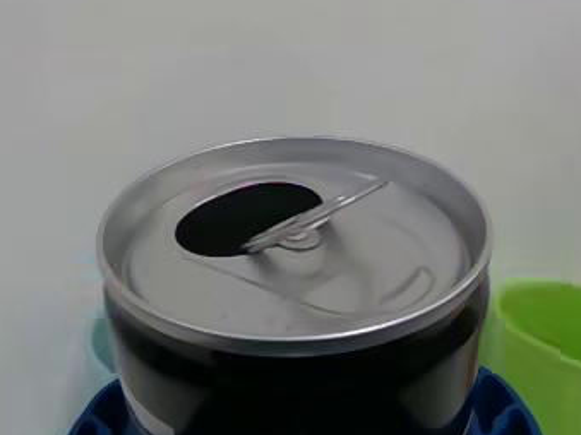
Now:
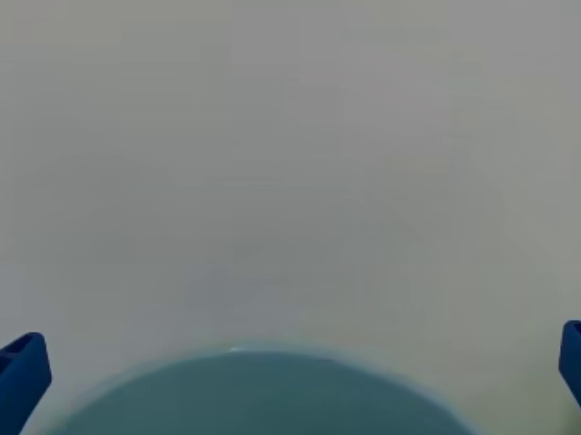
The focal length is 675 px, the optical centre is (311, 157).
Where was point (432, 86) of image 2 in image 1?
[353, 137]
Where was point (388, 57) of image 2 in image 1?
[327, 118]
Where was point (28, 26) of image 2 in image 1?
[139, 87]
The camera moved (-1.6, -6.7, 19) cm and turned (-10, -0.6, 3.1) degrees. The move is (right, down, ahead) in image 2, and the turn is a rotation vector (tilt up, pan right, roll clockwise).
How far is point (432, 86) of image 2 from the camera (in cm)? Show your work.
In image 1: (353, 137)
Lens distortion: small
With the camera's turn undone = (353, 137) rotated by (10, 0.6, -3.1) degrees = (357, 15)
Parallax in x = 357 - 432 = -75 px
Pixels from centre = 357 - 311 = 46 px
Depth = (focal length * move right - pixels from centre * move ahead) / parallax = (675 * (-1.6) - 46 * 19) / (-75) = (-1080 - 874) / (-75) = -1954 / (-75) = 26.1 cm
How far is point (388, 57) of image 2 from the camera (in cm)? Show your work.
In image 1: (327, 118)
Lens distortion: small
With the camera's turn undone = (327, 118) rotated by (10, 0.6, -3.1) degrees = (329, -4)
Parallax in y = -4 - 57 = -61 px
Pixels from centre = -4 - 157 = -161 px
Depth = (focal length * move down - pixels from centre * move ahead) / parallax = (675 * (-6.7) - (-161) * 19) / (-61) = (-4522.5 - (-3059)) / (-61) = -1463.5 / (-61) = 24.0 cm
